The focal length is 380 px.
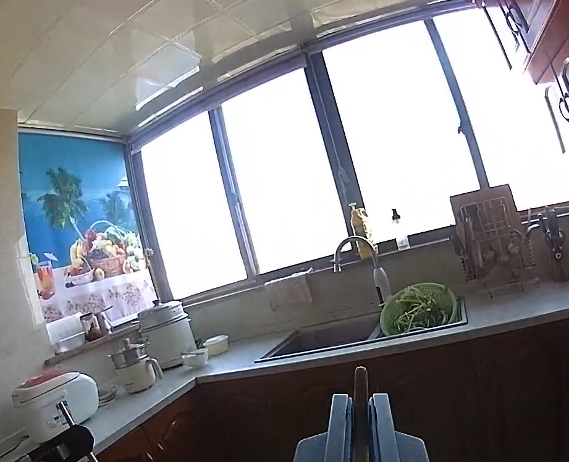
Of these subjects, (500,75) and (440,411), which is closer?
(440,411)

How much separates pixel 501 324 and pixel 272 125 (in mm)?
1629

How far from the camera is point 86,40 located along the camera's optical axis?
1338 millimetres

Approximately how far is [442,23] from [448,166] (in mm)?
833

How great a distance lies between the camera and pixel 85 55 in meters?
1.445

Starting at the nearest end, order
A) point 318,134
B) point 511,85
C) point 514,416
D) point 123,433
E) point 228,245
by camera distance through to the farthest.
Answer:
1. point 514,416
2. point 123,433
3. point 511,85
4. point 318,134
5. point 228,245

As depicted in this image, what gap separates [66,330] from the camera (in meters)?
1.587

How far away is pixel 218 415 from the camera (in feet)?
4.684

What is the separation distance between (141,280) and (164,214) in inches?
17.88

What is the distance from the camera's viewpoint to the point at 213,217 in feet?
7.531

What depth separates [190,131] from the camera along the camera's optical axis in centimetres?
236.1

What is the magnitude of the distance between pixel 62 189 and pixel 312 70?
153.1 cm

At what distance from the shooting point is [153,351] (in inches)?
66.94

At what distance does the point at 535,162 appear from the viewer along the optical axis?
154.6 cm

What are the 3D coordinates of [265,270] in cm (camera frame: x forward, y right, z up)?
(217.4, -11.0, -22.5)

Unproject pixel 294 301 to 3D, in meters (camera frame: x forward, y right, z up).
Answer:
(1.859, 0.047, -0.344)

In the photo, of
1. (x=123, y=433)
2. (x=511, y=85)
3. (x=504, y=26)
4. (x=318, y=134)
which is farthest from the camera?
(x=318, y=134)

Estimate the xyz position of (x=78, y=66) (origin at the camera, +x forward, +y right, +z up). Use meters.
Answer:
(1.500, -0.999, 0.818)

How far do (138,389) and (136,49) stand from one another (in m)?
1.534

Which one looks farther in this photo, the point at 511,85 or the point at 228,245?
the point at 228,245

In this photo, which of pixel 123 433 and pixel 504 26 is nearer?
pixel 123 433

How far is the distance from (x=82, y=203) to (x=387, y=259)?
1722 mm

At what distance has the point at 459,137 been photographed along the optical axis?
1715mm
